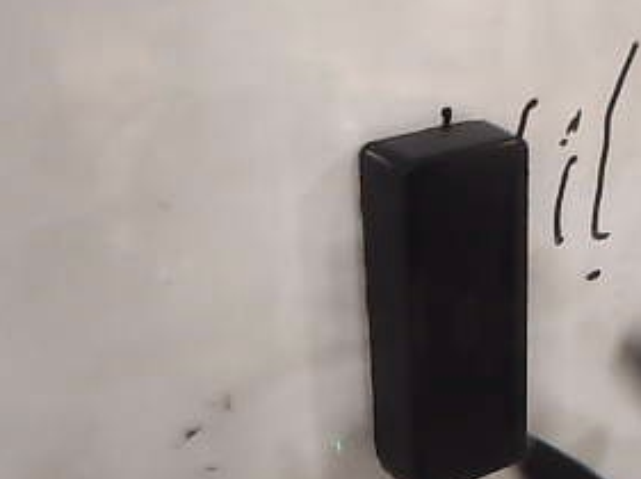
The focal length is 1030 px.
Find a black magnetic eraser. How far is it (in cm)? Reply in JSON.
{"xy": [443, 190], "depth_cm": 31.4}
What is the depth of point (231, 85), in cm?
30.0
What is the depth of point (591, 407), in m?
0.425
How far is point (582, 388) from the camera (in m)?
0.419
